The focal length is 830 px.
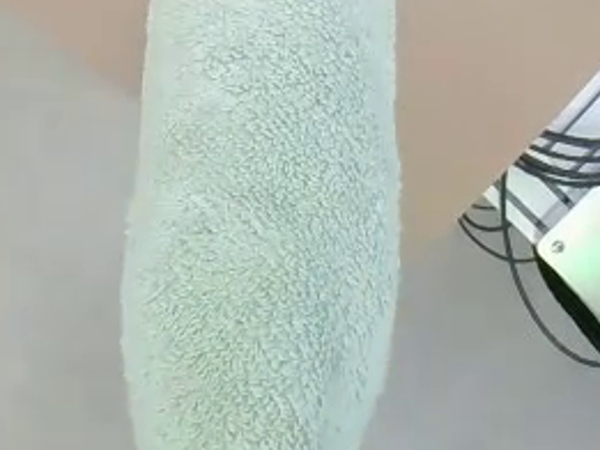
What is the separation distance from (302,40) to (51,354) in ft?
5.055

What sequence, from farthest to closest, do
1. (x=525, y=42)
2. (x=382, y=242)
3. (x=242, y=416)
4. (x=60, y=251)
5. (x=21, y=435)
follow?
1. (x=21, y=435)
2. (x=60, y=251)
3. (x=525, y=42)
4. (x=382, y=242)
5. (x=242, y=416)

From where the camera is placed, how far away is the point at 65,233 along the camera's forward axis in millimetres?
1497

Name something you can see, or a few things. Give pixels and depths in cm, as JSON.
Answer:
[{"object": "pale teal terry cone", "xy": [270, 214], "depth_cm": 14.5}]

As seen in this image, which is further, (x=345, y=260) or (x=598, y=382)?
(x=598, y=382)

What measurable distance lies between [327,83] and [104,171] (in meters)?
1.339

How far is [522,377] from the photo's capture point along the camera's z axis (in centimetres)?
154.8

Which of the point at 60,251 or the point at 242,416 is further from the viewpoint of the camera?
the point at 60,251

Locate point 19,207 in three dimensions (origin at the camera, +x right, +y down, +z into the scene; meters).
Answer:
(-0.515, -0.037, 1.482)

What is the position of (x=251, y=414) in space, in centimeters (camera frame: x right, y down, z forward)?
(-0.7, 3.0, 12.9)

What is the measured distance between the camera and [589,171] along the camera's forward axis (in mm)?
620

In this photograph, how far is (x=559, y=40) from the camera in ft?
1.570

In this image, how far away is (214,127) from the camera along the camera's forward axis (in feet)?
0.504

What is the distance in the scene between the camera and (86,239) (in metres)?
1.502

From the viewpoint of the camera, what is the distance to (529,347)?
1525 mm

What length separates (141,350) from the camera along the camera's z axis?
14.1 cm

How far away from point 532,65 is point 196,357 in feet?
1.322

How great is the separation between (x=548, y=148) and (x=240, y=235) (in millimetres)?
510
